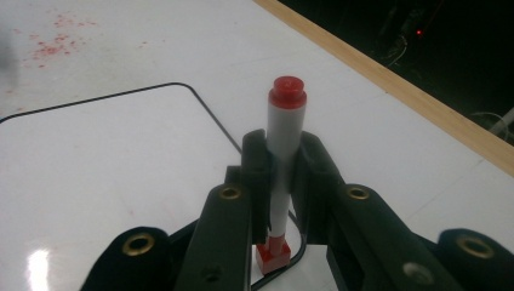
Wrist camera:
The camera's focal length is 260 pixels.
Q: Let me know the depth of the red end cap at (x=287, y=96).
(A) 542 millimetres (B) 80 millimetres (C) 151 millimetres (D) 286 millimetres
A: (B)
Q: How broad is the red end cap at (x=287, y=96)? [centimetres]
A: 1.1 centimetres
